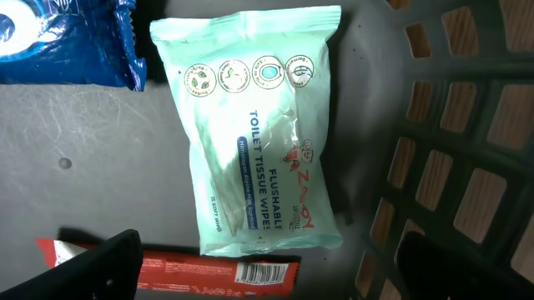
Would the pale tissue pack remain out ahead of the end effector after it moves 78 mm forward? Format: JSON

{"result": false}

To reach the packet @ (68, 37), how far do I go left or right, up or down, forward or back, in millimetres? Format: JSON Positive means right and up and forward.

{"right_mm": -83, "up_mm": 65, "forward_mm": 50}

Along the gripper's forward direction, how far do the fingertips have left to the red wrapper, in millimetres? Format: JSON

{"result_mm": 45}

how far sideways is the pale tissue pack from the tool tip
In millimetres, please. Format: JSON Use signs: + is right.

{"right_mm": -10}

